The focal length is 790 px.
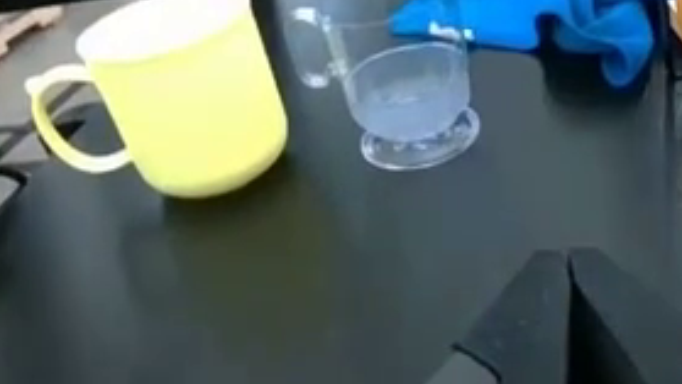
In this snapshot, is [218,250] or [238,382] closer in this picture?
[238,382]

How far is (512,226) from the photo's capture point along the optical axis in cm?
35.3

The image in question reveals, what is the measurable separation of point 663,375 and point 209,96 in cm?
35.7

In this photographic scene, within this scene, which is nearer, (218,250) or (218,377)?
(218,377)

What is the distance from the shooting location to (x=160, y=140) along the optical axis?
16.35 inches

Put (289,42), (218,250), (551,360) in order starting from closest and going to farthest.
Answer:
(551,360) → (218,250) → (289,42)

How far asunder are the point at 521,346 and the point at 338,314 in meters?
0.269

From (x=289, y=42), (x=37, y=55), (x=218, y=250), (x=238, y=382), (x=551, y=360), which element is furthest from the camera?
(x=37, y=55)

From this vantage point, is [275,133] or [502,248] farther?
[275,133]

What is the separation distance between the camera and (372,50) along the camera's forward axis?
1.807 ft

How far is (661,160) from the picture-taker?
35.9 cm

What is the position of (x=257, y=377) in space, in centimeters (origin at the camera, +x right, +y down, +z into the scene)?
(-3.1, 7.2, 32.3)

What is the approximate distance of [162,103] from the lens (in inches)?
15.81

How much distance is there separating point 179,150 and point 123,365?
0.113 meters

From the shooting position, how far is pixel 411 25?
0.562 meters

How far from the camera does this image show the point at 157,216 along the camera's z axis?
44.5 centimetres

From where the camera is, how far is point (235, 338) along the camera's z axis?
346 millimetres

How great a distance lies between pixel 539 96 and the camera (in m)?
0.441

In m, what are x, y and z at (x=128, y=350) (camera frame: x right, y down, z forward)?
(-0.088, 0.067, 0.361)

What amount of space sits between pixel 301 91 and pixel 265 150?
0.098m

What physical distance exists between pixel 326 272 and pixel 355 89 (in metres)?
0.110

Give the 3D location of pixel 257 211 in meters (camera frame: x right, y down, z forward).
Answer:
(-0.041, 0.009, 0.423)

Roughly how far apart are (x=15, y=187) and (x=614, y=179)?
357mm
